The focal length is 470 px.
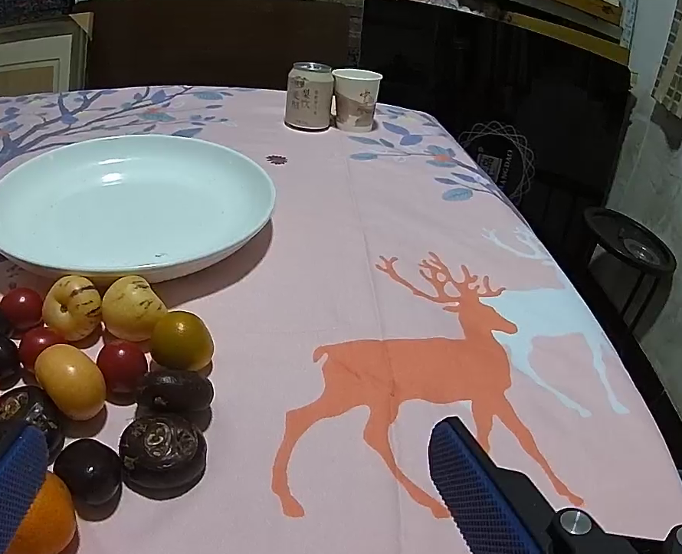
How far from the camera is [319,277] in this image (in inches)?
14.18

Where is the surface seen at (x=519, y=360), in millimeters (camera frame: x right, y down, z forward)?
(128, 57, 314)

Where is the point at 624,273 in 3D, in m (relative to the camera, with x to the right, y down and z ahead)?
(1.071, -0.019, 1.531)

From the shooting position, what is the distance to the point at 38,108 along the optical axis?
61.0 centimetres

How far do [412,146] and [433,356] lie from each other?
40.0 centimetres

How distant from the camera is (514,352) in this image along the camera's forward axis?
0.321 metres

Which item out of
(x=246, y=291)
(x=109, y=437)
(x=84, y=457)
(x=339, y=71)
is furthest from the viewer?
(x=339, y=71)

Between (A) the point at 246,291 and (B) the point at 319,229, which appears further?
(B) the point at 319,229

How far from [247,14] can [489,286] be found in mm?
1264

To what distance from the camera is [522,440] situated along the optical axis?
0.846 feet

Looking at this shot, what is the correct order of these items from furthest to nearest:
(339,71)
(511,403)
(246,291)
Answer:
(339,71) → (246,291) → (511,403)

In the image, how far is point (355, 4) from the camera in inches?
52.28

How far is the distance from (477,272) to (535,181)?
1.298 m

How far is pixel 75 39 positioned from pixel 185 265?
1.356 meters

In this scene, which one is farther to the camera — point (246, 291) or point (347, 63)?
point (347, 63)

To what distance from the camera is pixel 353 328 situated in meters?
0.319

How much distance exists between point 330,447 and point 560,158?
1552mm

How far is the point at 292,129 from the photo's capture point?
0.638 metres

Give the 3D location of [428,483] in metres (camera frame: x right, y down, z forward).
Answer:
(0.050, 0.107, 0.230)

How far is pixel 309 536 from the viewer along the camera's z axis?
0.641ft

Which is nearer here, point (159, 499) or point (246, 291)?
point (159, 499)

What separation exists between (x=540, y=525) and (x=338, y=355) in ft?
0.748

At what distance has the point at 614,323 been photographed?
4.893 feet
